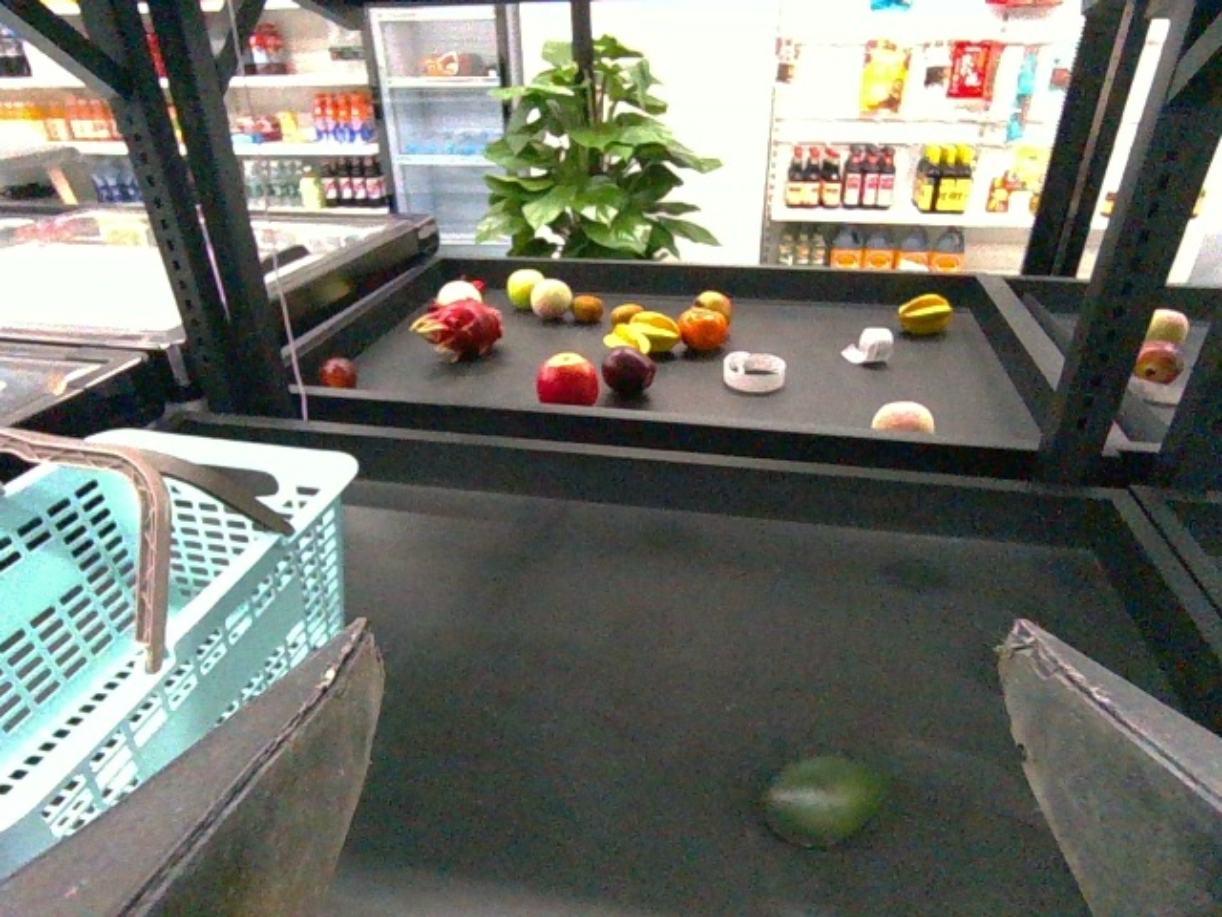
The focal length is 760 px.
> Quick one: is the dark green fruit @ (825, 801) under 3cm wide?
no
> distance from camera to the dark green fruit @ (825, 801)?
52cm
